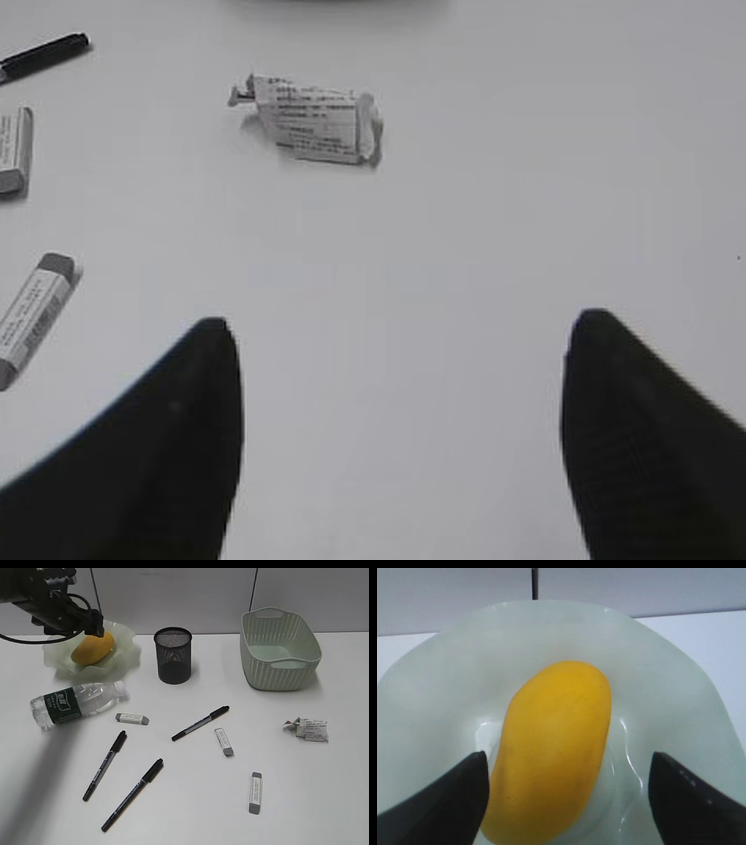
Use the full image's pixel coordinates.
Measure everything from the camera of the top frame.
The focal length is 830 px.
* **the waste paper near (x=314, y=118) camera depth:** 16.7 inches
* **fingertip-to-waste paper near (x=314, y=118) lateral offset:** 1.7 inches left
